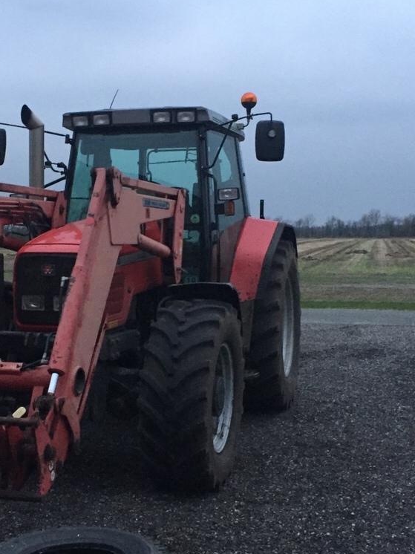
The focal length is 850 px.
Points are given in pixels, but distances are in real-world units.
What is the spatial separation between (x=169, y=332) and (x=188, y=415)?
0.55m

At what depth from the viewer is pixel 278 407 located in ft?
25.1

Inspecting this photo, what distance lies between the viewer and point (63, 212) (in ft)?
22.4

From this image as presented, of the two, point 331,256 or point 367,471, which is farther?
point 331,256

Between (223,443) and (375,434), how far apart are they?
67.7 inches

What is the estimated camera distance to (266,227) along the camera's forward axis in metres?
7.91

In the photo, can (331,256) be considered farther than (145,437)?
Yes

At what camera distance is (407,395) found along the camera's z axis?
27.5 feet

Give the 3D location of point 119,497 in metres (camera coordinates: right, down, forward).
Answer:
(-0.55, 1.38, 5.31)

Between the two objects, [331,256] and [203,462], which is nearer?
[203,462]

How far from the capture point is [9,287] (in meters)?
6.38

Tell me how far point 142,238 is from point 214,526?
191 cm

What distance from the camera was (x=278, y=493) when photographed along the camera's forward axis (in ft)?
18.1

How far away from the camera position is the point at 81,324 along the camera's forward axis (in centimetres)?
475

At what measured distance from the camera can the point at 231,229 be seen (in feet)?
23.9

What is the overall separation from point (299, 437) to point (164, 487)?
1812 millimetres

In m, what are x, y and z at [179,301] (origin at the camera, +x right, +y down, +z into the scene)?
(-0.19, 0.17, 5.73)

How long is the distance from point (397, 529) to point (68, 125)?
13.3 ft

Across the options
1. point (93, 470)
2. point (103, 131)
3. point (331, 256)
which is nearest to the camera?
point (93, 470)

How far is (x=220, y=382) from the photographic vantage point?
587 centimetres

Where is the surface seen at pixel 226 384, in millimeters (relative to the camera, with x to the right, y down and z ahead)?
(133, 751, 5979)

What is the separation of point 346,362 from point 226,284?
4630 millimetres

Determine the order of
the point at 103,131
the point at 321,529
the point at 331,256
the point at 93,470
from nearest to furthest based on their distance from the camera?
the point at 321,529, the point at 93,470, the point at 103,131, the point at 331,256
